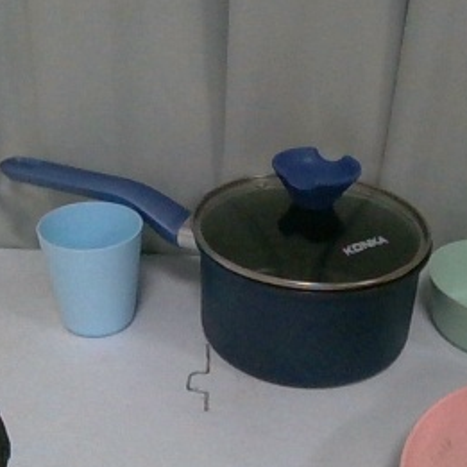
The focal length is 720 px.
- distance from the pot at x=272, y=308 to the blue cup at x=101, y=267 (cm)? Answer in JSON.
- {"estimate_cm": 12.8}
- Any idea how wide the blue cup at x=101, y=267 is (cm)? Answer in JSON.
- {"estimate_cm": 6.4}
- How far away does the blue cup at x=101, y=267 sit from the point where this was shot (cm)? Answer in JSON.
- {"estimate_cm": 50.6}
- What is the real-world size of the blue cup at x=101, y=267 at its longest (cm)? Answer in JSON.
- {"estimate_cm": 10.2}
